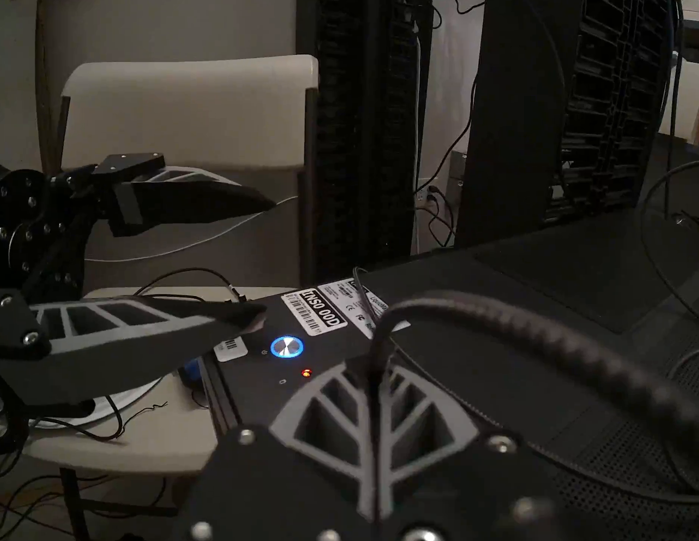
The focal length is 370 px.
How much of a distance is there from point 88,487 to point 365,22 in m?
1.248

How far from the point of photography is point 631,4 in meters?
0.360

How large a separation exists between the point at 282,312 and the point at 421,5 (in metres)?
1.061

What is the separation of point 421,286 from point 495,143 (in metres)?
0.291

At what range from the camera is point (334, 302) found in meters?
0.243

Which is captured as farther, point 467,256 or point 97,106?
point 97,106

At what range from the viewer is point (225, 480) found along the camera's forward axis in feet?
0.218

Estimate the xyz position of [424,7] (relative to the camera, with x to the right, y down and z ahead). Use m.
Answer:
(0.205, -0.740, 0.932)

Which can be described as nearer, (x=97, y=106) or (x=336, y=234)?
(x=97, y=106)

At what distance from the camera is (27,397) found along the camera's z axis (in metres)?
0.106

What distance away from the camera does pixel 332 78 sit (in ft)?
2.916

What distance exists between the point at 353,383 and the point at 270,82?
653 millimetres

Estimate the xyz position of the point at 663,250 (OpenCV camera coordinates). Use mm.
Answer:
(350, -21, 351)

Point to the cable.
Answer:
(546, 322)

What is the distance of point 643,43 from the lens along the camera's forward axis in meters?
0.415

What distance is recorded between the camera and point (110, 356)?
11.8 centimetres

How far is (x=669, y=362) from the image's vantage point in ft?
0.615

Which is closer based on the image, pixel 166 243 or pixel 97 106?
pixel 97 106
